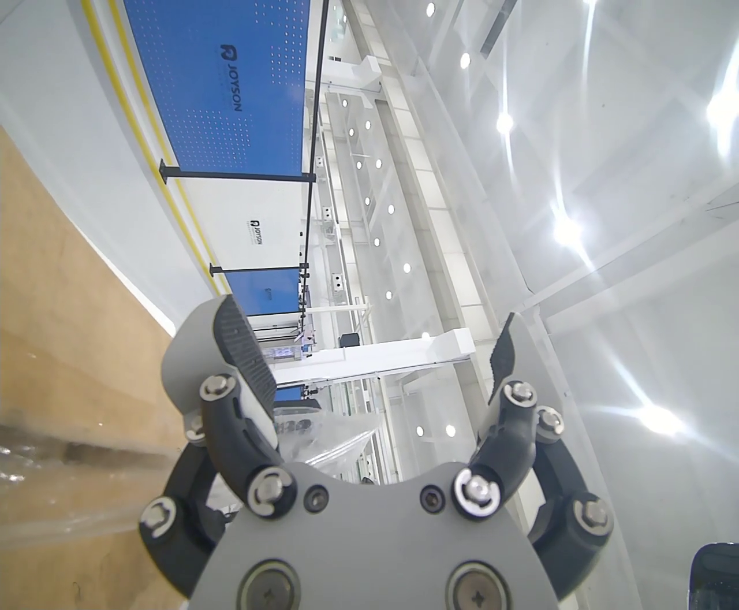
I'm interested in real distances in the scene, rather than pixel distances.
Straight-line distance, the spot at <220, 380> to the spot at <78, 285>? Write numbers in words.
Fifteen centimetres.
Estimate the distance between the camera and the spot at <403, 102>. Write numbers in words.
Six hundred fifty-five centimetres.
I'd like the distance from the camera to the spot at <78, 285>. Write numbers in words.
Fifteen centimetres.
I need to know if the spot at <561, 40> is closer than 700 centimetres to the camera. Reply YES or NO.
YES.
The spot at <108, 89> or the spot at <636, 456>, which one's closer?
The spot at <108, 89>.
